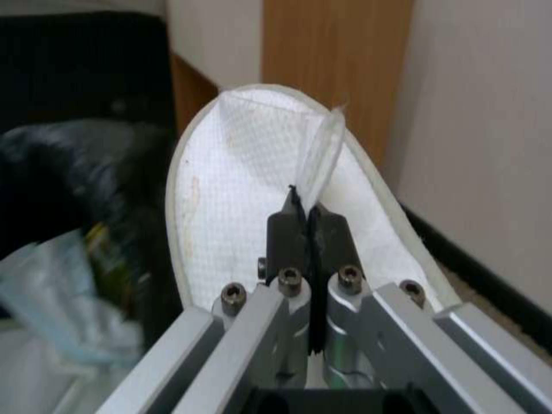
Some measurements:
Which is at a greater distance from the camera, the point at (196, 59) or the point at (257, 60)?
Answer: the point at (196, 59)
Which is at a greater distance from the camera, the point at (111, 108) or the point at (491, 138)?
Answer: the point at (111, 108)
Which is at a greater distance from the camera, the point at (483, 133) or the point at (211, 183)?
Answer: the point at (483, 133)
